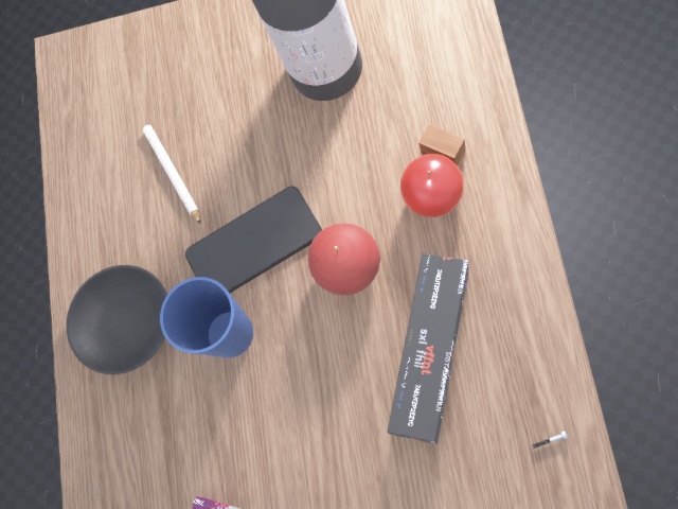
Q1. From the camera's viewpoint, is the marker @ (172,172) closer in than the point at (46,312)?
A: No
B: Yes
A1. B

Q2. Let me check the distance from the bowl @ (117,319) to the block @ (442,143).
A: 86 cm
B: 42 cm
A2. B

Q3. Work out how far the bowl @ (117,319) is from the camera's viewpoint.
A: 93 cm
B: 145 cm
C: 60 cm
D: 38 cm
A3. A

Q4. Find the distance between the phone @ (255,241) and the camera.
A: 172 cm
B: 49 cm
C: 92 cm
D: 26 cm
A4. C

